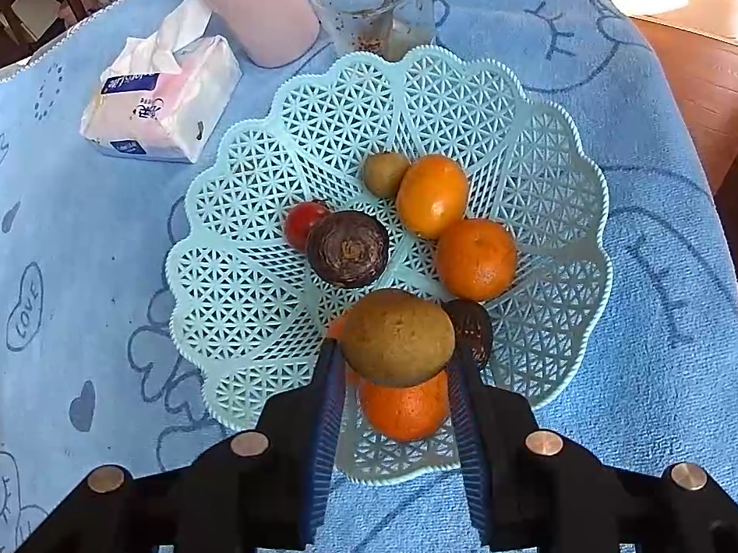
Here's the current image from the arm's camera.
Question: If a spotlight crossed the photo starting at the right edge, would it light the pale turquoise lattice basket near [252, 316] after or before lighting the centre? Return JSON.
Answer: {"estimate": "after"}

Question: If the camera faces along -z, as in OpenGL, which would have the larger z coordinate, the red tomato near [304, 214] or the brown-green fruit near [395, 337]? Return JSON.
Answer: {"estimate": "the brown-green fruit"}

